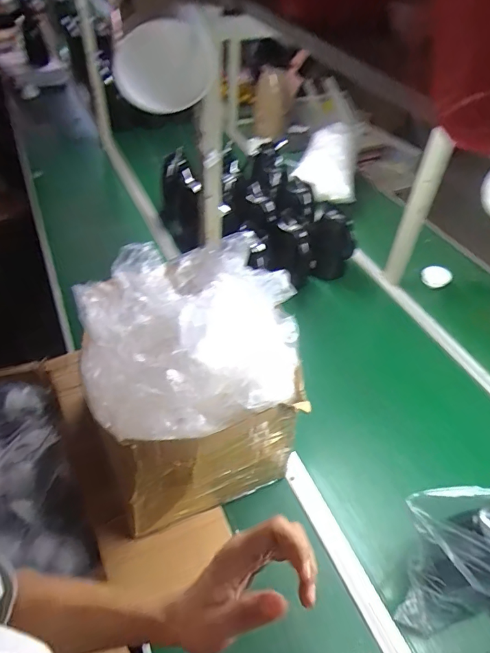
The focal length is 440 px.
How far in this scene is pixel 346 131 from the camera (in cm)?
148.6

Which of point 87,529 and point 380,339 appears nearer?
point 87,529

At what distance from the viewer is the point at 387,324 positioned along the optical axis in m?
1.076

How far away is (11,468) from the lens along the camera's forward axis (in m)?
0.838

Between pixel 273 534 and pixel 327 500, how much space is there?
52.7 centimetres

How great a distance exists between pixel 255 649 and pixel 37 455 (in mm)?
520

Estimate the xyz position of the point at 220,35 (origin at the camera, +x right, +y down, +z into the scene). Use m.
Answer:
(-0.039, -0.451, 0.676)

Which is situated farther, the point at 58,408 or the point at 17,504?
the point at 58,408

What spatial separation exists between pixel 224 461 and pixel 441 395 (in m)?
0.497

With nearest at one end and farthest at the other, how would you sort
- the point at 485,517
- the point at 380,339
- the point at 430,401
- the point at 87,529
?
the point at 485,517
the point at 87,529
the point at 430,401
the point at 380,339

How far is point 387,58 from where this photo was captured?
2.187 feet

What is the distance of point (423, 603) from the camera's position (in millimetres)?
673

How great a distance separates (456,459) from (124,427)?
2.058ft

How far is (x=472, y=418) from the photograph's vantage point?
0.858 meters

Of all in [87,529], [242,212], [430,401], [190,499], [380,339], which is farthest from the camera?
[242,212]

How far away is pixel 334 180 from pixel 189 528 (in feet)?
3.866

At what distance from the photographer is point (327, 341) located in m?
1.114

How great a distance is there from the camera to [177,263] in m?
0.839

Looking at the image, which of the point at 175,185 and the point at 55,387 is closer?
the point at 55,387

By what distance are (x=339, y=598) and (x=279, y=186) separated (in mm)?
1017

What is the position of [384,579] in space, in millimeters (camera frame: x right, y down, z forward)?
(254, 462, 797)

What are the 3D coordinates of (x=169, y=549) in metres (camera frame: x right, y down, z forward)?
(-0.130, 0.382, 0.750)

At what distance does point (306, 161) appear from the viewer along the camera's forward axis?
4.804 feet
